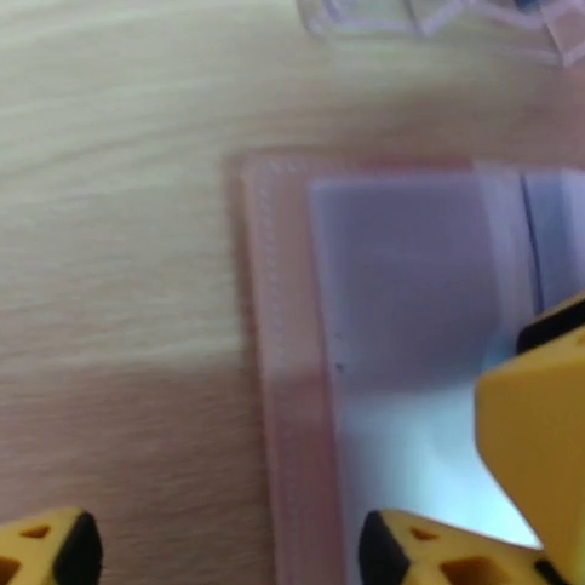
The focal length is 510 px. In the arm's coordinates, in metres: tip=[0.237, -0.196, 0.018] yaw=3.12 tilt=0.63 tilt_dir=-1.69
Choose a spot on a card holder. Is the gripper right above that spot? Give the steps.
Card holder: at (388, 293)
Where the gripper would land: (226, 511)
Error right in the image: about 0.037 m
Error up in the image: about 0.049 m
Image right, in the arm's axes = (cos(yaw), sin(yaw)) = (cos(3.12), sin(3.12)) = (-1.000, 0.022)
Image up, in the arm's axes = (-sin(yaw), cos(yaw)) = (-0.022, -1.000)
Move = error right * image right + error up * image up = 0.037 * (-1.000, 0.022) + 0.049 * (-0.022, -1.000) = (-0.038, -0.048) m
New position = tip + move = (0.237, -0.196) + (-0.038, -0.048) = (0.199, -0.244) m
Length of the move = sqrt((-0.038)^2 + (-0.048)^2) = 0.061 m
Lined up (within 0.02 m)? 0.061 >= 0.02, so no
